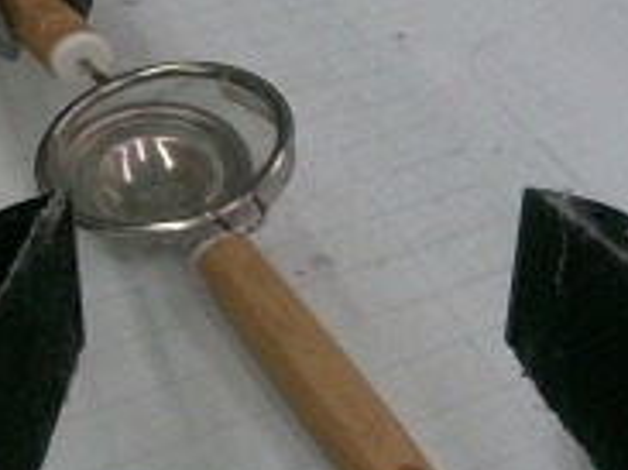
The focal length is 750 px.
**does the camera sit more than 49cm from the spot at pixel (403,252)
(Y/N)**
N

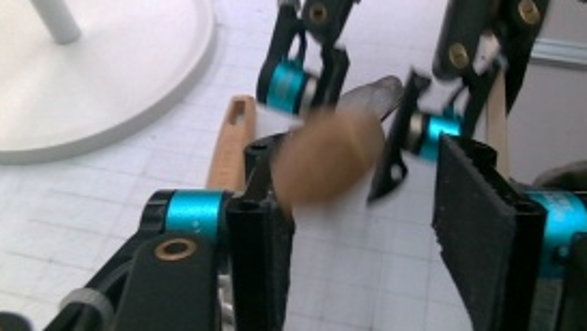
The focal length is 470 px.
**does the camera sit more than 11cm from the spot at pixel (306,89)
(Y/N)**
Y

